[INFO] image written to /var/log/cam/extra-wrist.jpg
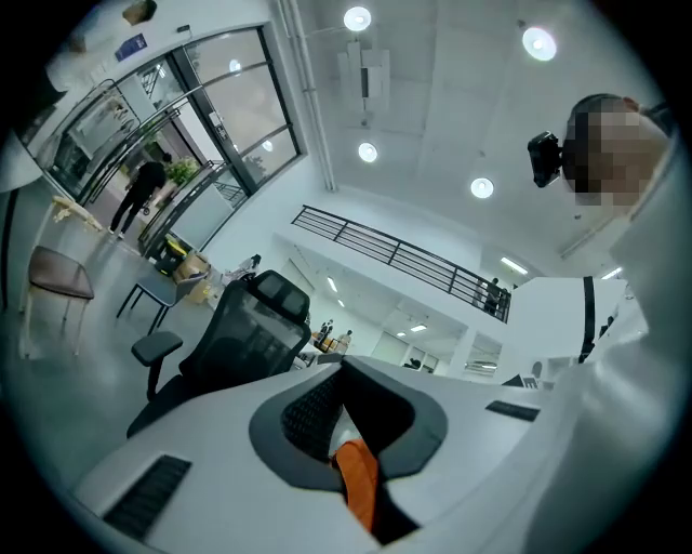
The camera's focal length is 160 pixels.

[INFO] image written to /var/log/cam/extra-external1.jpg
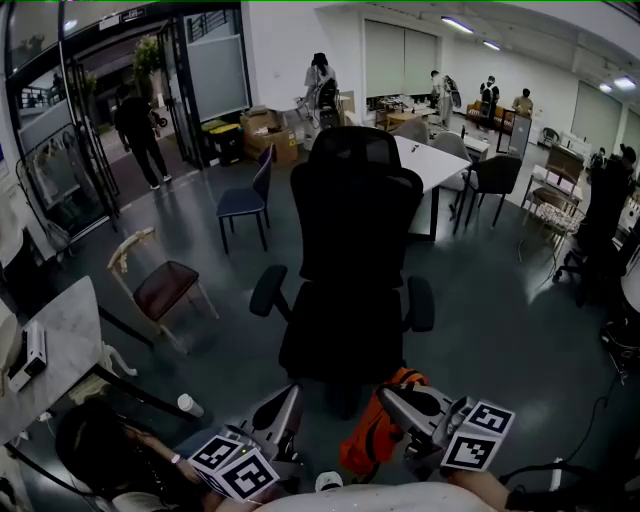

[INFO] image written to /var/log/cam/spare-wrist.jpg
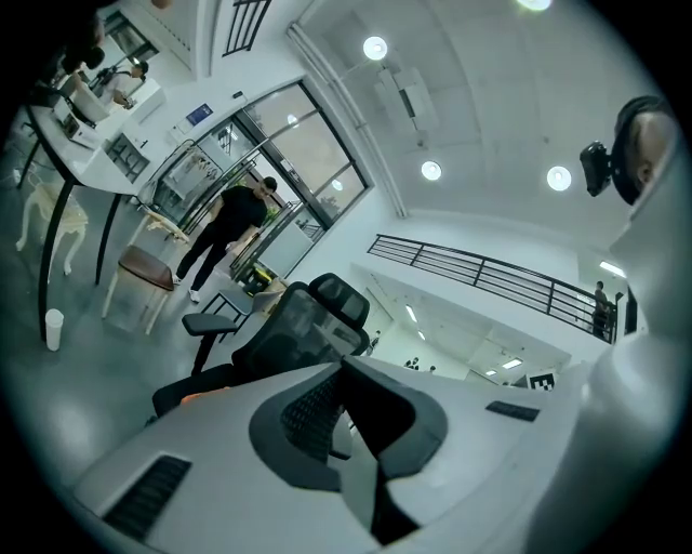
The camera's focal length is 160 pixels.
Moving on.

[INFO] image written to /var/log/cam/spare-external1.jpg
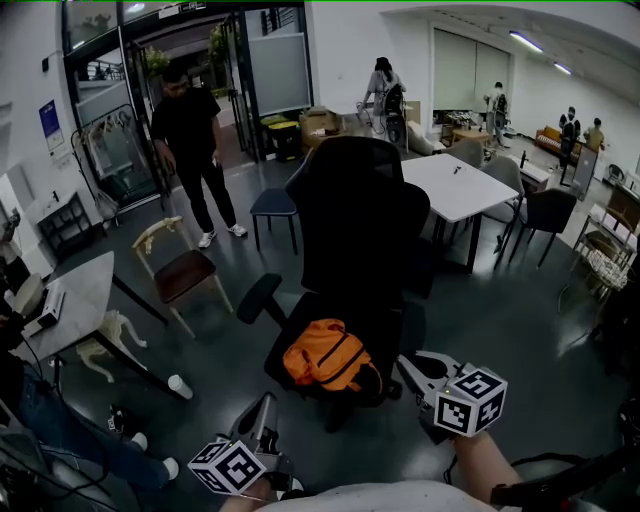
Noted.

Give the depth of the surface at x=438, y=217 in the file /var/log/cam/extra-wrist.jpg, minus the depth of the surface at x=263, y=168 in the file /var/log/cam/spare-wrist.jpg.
1.07 metres
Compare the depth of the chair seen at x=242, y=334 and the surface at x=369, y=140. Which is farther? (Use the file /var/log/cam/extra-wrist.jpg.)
the surface at x=369, y=140
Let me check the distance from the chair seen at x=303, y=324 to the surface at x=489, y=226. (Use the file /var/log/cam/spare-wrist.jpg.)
roughly 4.80 metres
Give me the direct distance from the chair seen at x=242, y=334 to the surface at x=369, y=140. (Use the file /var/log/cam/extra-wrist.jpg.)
roughly 5.41 metres
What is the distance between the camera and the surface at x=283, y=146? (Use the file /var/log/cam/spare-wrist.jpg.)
roughly 3.00 metres
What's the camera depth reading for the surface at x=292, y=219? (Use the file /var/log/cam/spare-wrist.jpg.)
roughly 3.72 metres
